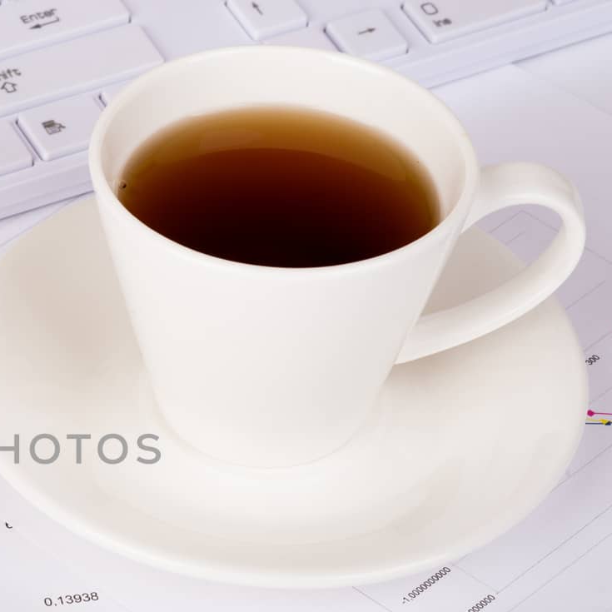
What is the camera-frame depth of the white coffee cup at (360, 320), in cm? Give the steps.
Edges: (98, 221), (584, 221)
Physical size across the line of sight ≈ 11.5 cm
Size in pixels = 584 - 98 = 486 px
Focal length ≈ 3320 px
Distance = focal length × physical size / size in pixels = 3320 × 11.5 / 486 = 78.6 cm
